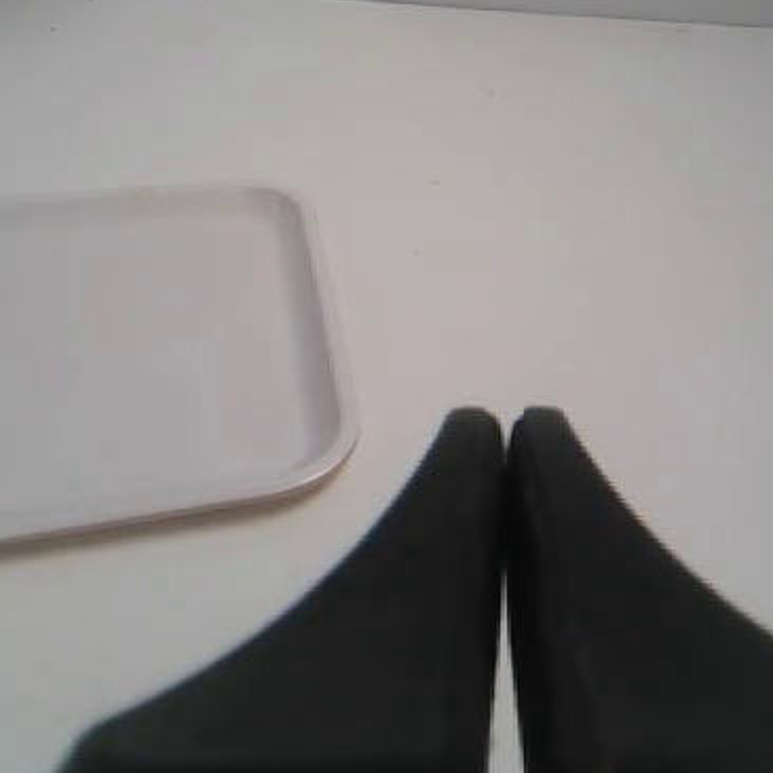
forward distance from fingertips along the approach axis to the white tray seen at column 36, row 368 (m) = 0.24
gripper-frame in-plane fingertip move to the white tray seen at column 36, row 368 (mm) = 164 to the left; 102 down
